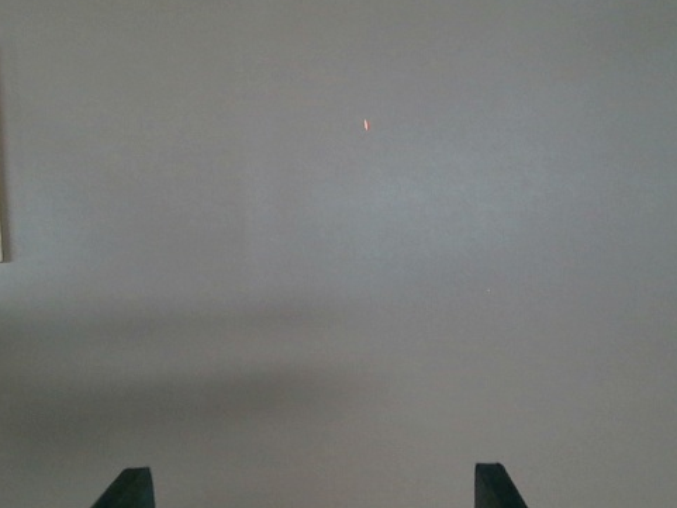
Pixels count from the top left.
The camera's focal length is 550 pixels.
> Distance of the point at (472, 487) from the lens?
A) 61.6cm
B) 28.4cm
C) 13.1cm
A
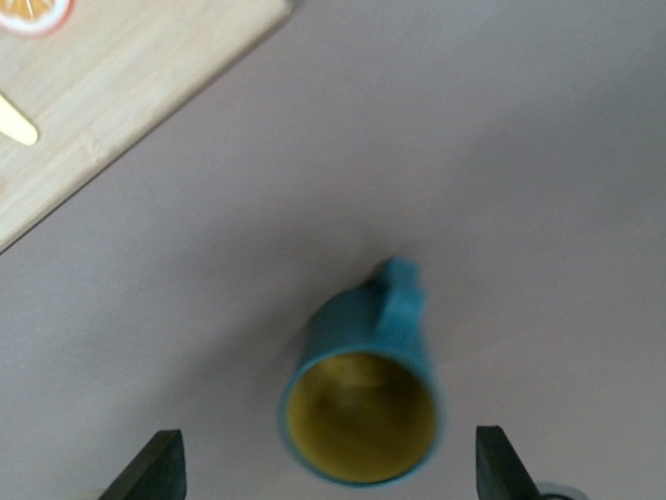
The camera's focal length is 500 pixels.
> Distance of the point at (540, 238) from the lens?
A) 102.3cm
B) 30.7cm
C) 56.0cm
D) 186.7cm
B
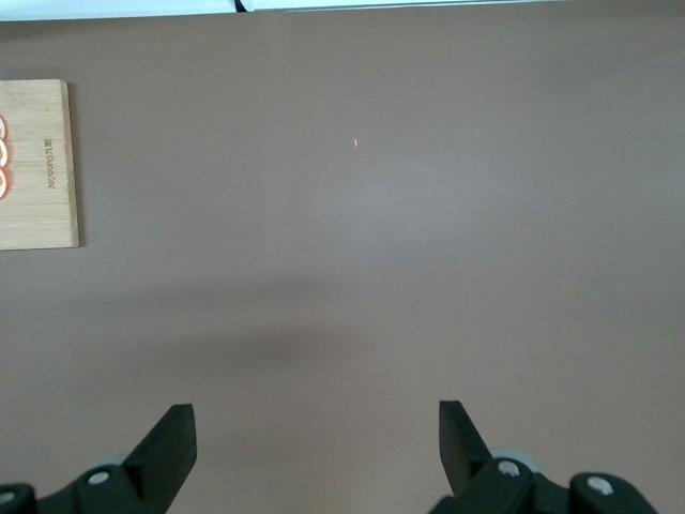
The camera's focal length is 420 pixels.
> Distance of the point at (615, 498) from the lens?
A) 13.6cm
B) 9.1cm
B
